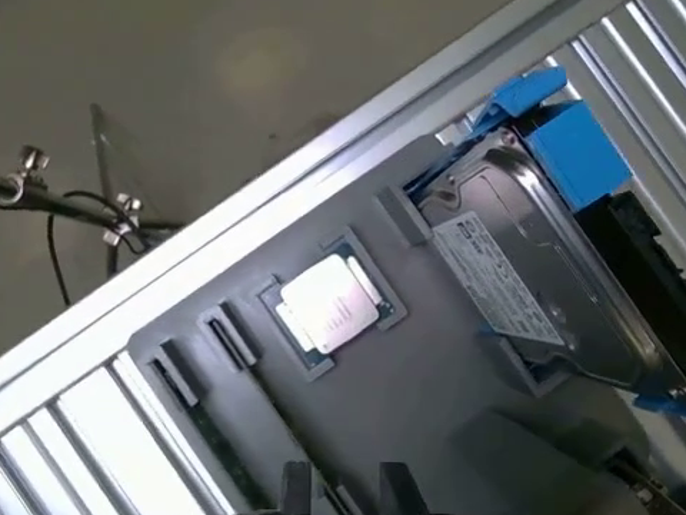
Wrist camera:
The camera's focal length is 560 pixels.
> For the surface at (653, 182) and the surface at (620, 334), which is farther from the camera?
The surface at (653, 182).
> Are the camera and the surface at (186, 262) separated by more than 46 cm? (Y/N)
N
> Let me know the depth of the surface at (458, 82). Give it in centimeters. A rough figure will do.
It's roughly 33 cm from the lens.
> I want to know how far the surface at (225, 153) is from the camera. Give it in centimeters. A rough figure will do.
Depth: 119 cm.
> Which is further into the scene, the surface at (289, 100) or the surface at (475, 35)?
Probably the surface at (289, 100).
